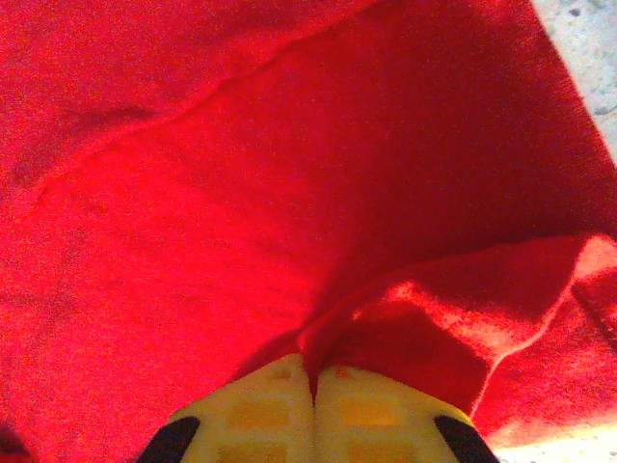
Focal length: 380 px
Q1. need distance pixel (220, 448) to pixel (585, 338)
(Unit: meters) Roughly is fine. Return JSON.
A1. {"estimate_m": 0.09}

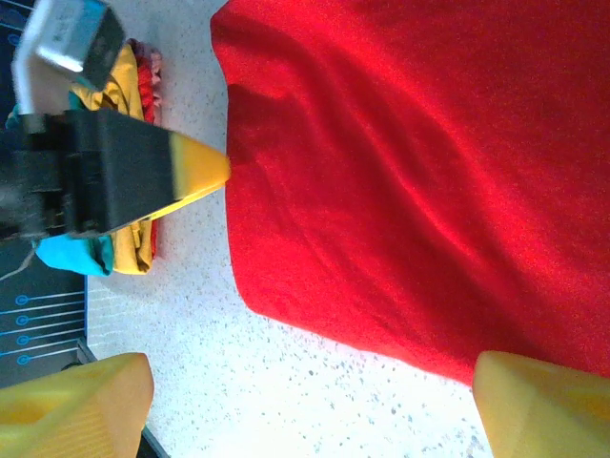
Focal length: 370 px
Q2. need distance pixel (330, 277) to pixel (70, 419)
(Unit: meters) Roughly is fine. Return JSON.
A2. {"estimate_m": 0.14}

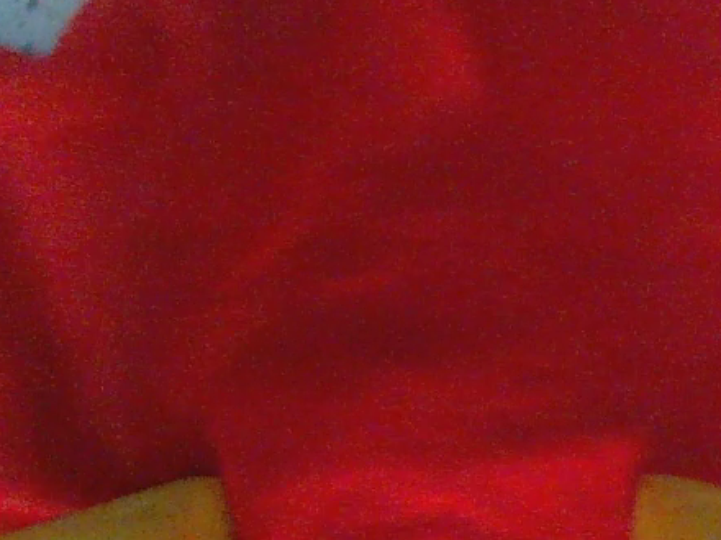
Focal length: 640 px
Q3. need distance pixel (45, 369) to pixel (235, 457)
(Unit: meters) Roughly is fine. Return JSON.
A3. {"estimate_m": 0.03}

